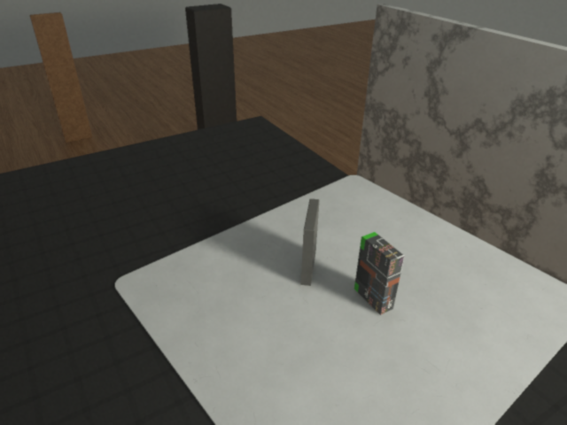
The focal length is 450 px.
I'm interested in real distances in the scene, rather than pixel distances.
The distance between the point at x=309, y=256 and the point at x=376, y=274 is 7.9 cm.
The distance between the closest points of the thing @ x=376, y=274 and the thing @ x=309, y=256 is 5.2 cm.
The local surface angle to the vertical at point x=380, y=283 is 0 deg.
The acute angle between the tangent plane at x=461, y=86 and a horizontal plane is 90 deg.
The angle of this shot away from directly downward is 56 deg.
